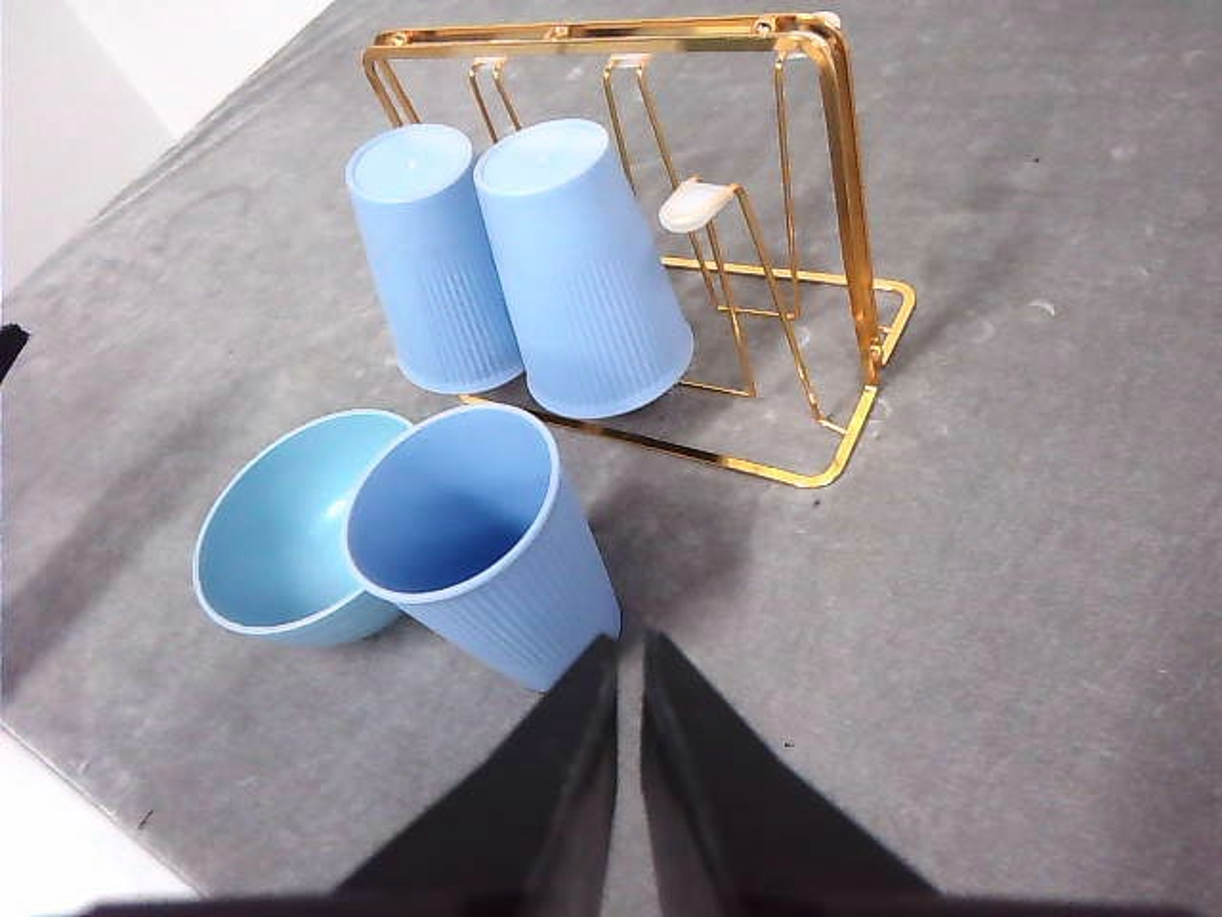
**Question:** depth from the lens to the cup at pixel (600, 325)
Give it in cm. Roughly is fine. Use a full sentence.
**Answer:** From the look of it, the cup at pixel (600, 325) is 36 cm from the camera.

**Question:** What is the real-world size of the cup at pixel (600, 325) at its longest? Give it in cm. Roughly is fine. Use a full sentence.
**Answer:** Tip to tip, the cup at pixel (600, 325) measures about 13 cm.

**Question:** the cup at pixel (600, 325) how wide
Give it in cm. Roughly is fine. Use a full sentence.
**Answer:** The cup at pixel (600, 325) measures 7 cm across.

